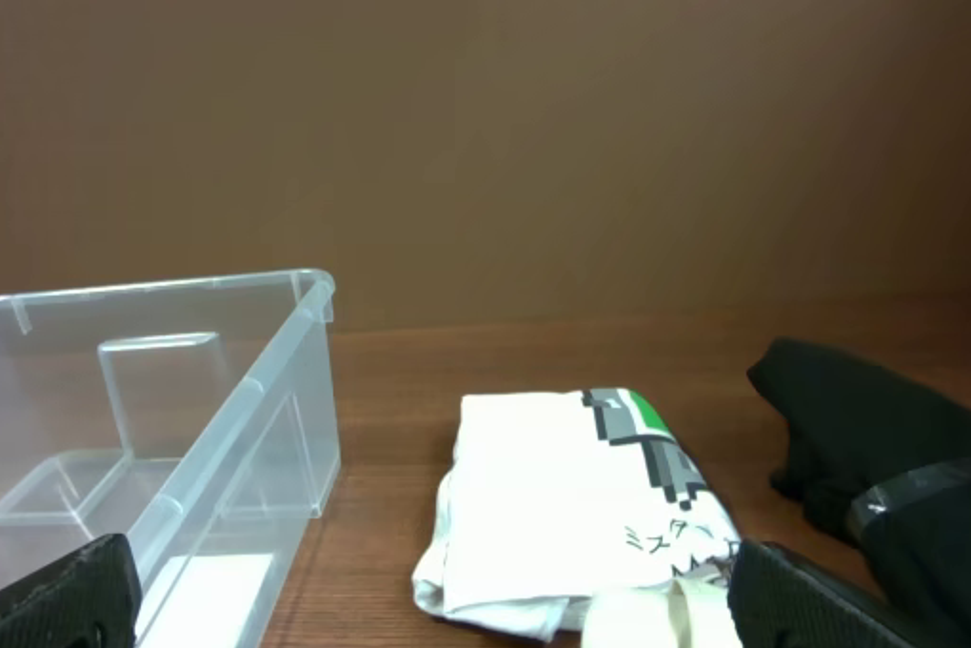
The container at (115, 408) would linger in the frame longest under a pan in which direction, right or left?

left

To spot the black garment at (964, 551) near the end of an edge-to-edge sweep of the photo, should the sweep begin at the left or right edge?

left

